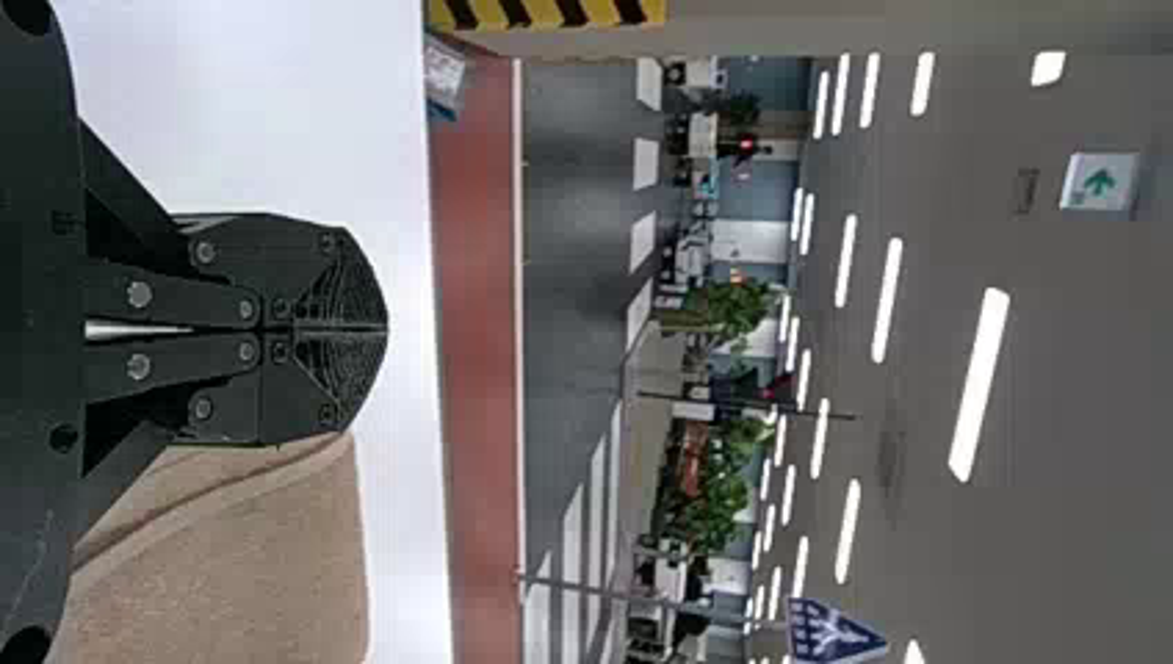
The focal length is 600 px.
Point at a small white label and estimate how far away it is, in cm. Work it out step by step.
Location: (1102, 172)
Edge pixels: (1099, 153), (1099, 208)
Size in pixels = 208 - 153 = 55 px
True size: about 22.7 cm
Depth = focal length * true size / size in pixels = 600 * 22.7 / 55 = 247.6 cm
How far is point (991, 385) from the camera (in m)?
3.704
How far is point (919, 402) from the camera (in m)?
5.031
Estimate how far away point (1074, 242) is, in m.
2.939
